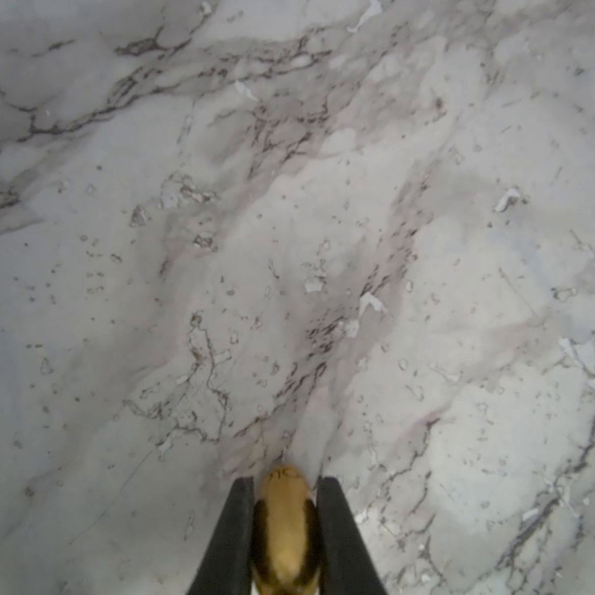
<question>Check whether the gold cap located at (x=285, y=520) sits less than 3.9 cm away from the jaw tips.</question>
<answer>Yes.</answer>
